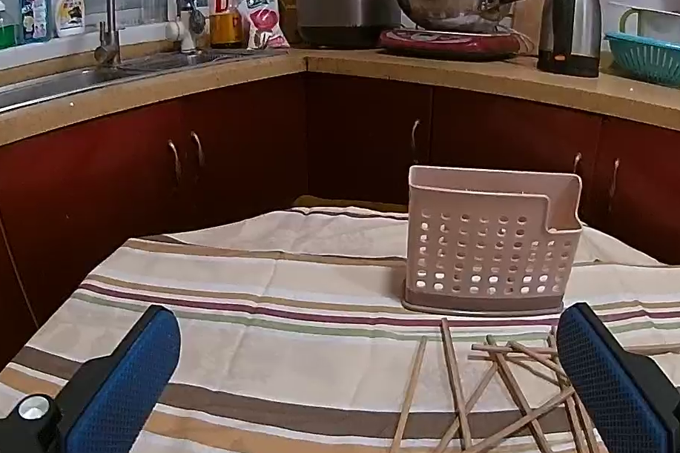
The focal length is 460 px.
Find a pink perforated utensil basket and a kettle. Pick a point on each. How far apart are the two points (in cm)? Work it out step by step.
Pink perforated utensil basket: pixel (490, 240), depth ≈ 43.7 cm
Kettle: pixel (569, 46), depth ≈ 88.7 cm
Offset across the image ≈ 46.5 cm
Depth offset = 88.7 − 43.7 = 45.0 cm
Straight-line distance = √(offset across the image² + depth offset²) = √(46.5² + 45.0²) = 64.7 cm
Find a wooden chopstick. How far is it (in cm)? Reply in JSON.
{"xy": [416, 364], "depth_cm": 40.0}
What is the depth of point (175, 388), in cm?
35.6
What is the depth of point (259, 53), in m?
1.14
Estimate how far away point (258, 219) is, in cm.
70.9
